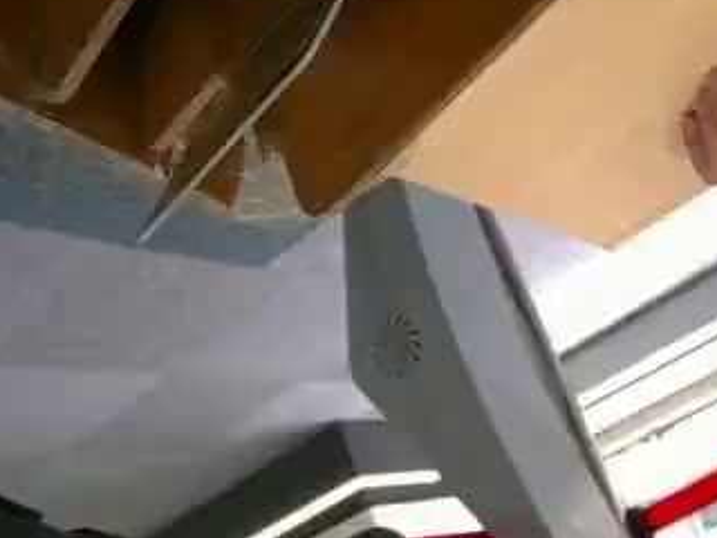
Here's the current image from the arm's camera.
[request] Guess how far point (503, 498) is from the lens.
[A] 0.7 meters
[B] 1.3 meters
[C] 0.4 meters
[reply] B
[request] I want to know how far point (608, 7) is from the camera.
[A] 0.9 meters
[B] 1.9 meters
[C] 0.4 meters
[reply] C
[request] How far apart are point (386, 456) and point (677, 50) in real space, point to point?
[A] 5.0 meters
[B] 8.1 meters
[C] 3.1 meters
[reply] C
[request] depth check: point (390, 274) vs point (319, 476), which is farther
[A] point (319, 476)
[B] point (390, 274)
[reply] A
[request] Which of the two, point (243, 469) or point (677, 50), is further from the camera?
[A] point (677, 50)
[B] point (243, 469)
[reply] B
